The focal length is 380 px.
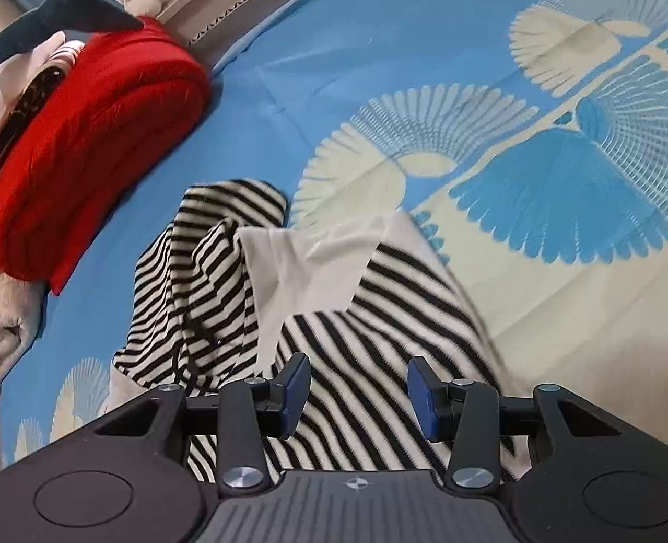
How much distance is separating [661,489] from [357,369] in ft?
0.834

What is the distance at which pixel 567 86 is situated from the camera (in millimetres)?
291

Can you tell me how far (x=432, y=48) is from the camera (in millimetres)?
406

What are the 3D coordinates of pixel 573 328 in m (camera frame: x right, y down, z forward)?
(0.155, 0.037, 0.221)

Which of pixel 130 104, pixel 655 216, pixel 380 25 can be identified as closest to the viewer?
pixel 655 216

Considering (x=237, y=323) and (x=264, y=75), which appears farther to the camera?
(x=264, y=75)

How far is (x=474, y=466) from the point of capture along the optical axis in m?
0.059

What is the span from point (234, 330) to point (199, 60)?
754mm

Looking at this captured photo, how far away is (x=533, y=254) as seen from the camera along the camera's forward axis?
25.6 cm

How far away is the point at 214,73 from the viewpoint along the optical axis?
704 mm

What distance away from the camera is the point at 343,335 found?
308 mm

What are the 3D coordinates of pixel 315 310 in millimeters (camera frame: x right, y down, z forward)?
(-16, 34, 340)

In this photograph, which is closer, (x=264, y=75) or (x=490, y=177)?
(x=490, y=177)

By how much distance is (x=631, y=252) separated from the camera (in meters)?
0.214

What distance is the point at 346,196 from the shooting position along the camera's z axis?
376 millimetres

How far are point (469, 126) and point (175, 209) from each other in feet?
1.395

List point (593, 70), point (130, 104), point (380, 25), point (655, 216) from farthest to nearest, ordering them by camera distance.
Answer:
point (130, 104), point (380, 25), point (593, 70), point (655, 216)

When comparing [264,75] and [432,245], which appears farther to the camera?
[264,75]

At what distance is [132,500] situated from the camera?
0.158 ft

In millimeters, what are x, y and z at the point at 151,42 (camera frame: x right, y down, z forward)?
(-356, -436, 601)

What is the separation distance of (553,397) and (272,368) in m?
0.284

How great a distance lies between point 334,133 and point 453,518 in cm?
42.6

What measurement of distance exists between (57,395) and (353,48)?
30.14 inches
